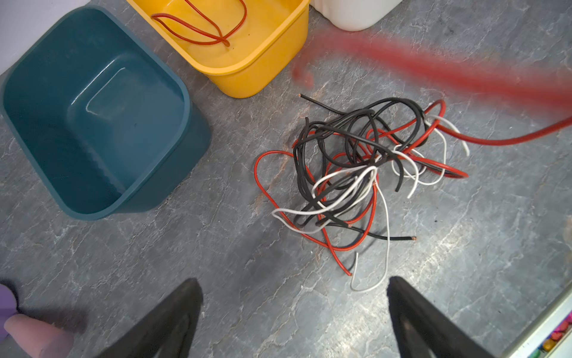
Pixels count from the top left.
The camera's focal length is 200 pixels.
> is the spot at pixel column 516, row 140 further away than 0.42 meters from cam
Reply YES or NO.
NO
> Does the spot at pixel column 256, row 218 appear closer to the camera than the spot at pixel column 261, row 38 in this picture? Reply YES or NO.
YES
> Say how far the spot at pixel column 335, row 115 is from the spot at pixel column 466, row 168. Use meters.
0.150 meters
